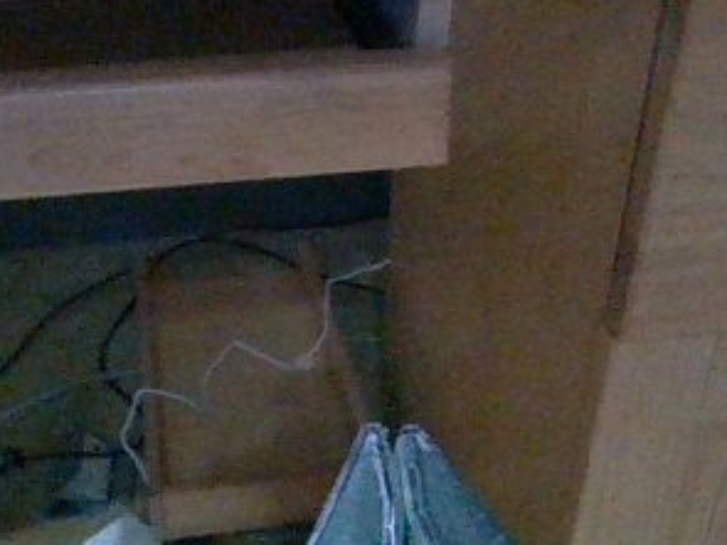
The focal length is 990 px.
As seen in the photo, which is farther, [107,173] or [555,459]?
[555,459]

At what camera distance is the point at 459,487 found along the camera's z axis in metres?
0.091

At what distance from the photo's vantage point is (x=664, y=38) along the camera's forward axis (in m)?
0.443

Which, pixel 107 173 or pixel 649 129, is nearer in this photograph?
pixel 107 173

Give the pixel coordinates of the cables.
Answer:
(134,383)

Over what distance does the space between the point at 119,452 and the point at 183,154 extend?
0.938 meters

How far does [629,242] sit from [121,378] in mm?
995

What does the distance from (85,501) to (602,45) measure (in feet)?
2.982

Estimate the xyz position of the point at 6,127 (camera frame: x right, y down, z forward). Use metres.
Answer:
(-0.135, -0.055, 0.362)

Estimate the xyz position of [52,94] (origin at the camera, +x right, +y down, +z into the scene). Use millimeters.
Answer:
(-117, -67, 362)

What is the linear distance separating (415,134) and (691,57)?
0.136 meters

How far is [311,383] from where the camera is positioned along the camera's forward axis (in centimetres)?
124.1

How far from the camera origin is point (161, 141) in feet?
1.231

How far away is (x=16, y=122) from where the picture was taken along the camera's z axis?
1.187 feet

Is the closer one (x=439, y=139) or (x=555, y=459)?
(x=439, y=139)

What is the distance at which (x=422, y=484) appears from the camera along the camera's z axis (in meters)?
0.090

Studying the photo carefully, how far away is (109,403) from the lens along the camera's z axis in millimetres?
1318

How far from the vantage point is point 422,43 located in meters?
0.404
